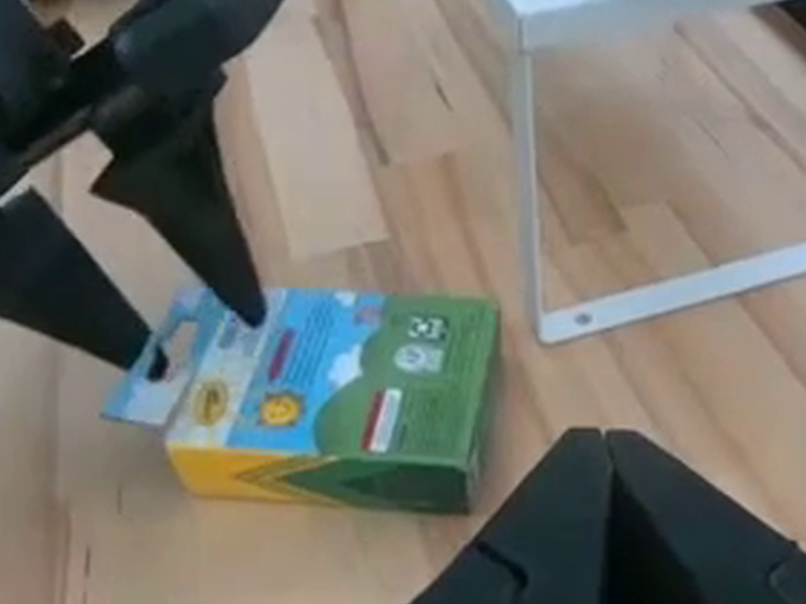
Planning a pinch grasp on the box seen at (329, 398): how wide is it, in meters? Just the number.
0.075
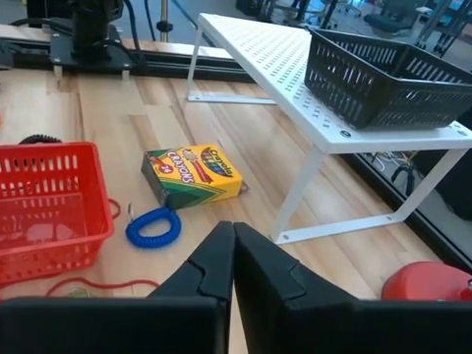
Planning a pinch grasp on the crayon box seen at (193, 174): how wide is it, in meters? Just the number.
0.103
